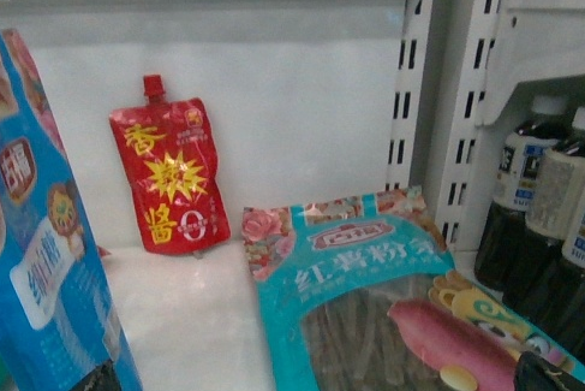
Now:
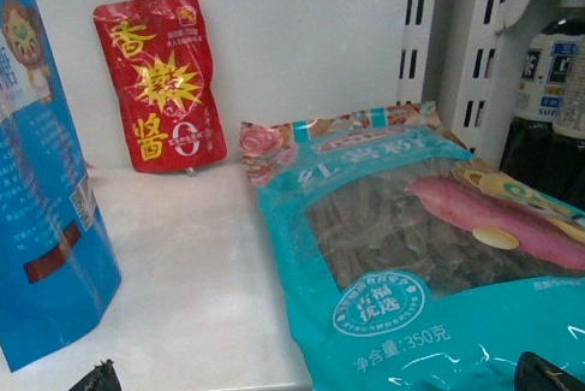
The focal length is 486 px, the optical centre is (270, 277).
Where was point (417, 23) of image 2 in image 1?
[404, 117]
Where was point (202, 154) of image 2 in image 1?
[208, 238]
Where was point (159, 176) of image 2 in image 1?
[168, 257]
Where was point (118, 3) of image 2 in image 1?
[132, 108]
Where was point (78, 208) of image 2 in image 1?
[108, 346]
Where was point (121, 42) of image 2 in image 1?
[135, 142]
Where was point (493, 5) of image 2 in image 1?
[472, 102]
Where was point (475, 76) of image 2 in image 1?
[457, 161]
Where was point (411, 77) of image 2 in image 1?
[399, 162]
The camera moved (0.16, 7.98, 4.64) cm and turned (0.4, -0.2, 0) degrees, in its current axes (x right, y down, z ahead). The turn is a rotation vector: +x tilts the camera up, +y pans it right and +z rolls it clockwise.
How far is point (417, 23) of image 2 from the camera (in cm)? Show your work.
In image 1: (404, 117)
Lens distortion: small
With the camera's turn undone = (404, 117) rotated by (-0.4, 0.2, 0) degrees = (406, 121)
Parallax in y = 121 - 23 = 98 px
Pixels from centre = 121 - 277 = -156 px
Depth = (focal length * move down - pixels from centre * move ahead) / parallax = (486 * 7.98 - (-156) * 4.64) / 98 = (3878.28 - (-723.84)) / 98 = 4602.12 / 98 = 47.0 cm
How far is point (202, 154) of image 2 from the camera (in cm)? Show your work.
In image 1: (208, 238)
Lens distortion: small
With the camera's turn undone = (208, 238) rotated by (-0.4, 0.2, 0) degrees = (210, 241)
Parallax in y = 241 - 154 = 87 px
Pixels from centre = 241 - 277 = -36 px
Depth = (focal length * move down - pixels from centre * move ahead) / parallax = (486 * 7.98 - (-36) * 4.64) / 87 = (3878.28 - (-167.04)) / 87 = 4045.32 / 87 = 46.5 cm
